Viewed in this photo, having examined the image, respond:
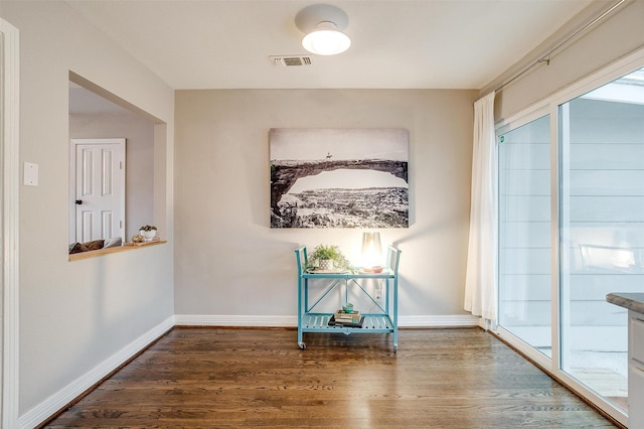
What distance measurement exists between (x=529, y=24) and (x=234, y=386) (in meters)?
3.15

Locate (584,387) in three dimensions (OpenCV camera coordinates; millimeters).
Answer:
(1665, 1096, 2035)

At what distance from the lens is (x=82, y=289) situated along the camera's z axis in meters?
2.09

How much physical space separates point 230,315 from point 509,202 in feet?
9.60

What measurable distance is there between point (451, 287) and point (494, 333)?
555 mm

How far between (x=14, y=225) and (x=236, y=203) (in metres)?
1.82

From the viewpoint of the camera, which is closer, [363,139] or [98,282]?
[98,282]

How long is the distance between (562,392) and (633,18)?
2.24m

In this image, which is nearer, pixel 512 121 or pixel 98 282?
pixel 98 282

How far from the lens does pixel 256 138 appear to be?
3.29 metres

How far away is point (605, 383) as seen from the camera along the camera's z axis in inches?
77.4

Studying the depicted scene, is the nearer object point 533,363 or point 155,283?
point 533,363

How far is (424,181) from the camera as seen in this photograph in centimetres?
328

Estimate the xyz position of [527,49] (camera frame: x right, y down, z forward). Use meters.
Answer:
(1.59, -1.27, 2.48)

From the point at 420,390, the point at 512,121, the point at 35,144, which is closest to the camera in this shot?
the point at 35,144

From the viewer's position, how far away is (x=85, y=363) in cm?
211

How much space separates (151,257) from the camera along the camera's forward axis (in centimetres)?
294

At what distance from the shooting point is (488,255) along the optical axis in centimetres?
299

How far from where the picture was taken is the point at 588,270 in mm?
2098

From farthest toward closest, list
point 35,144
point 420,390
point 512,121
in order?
point 512,121 → point 420,390 → point 35,144

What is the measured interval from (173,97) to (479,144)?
10.2 ft

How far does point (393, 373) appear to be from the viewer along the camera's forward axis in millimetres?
2357

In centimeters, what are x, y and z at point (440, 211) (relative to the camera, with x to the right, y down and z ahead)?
(121, -3, 328)
